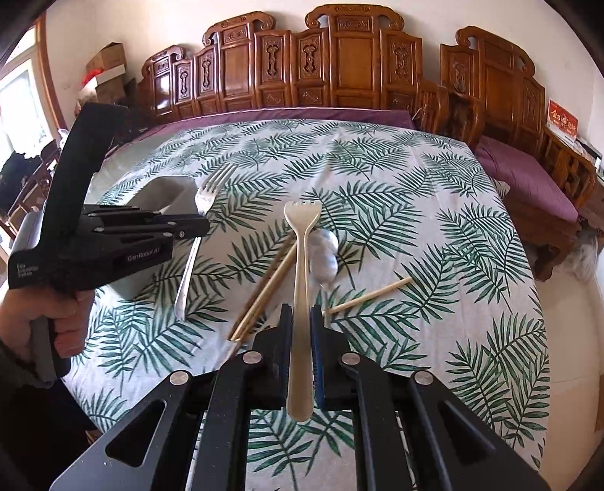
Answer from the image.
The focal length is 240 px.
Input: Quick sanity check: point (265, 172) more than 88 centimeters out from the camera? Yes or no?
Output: no
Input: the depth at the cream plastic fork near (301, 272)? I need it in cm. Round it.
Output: It's 15 centimeters away.
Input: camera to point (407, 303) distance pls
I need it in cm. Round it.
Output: Estimated at 22 centimeters.
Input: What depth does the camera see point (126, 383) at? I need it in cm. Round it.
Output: Around 17 centimeters.
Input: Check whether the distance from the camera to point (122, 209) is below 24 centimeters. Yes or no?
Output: yes
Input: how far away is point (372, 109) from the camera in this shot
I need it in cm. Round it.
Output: 104 centimeters from the camera.
